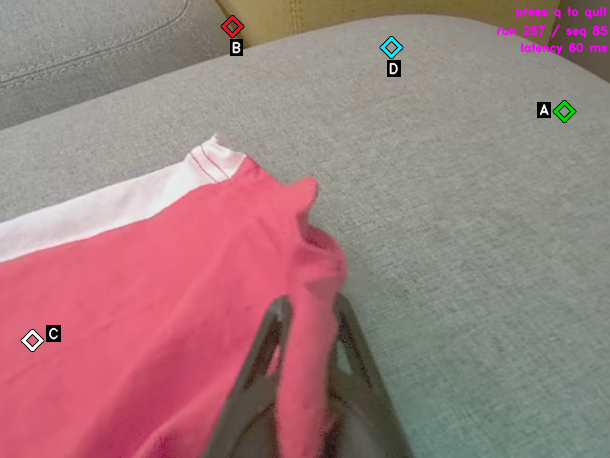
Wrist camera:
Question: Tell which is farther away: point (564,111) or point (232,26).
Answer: point (232,26)

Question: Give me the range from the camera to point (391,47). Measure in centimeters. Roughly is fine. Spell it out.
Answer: thirty centimetres

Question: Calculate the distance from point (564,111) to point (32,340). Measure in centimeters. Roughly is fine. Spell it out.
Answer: twenty-four centimetres

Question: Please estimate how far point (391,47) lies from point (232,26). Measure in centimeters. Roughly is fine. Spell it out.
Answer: twenty-three centimetres

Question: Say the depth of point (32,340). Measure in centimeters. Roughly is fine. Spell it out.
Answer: fifteen centimetres

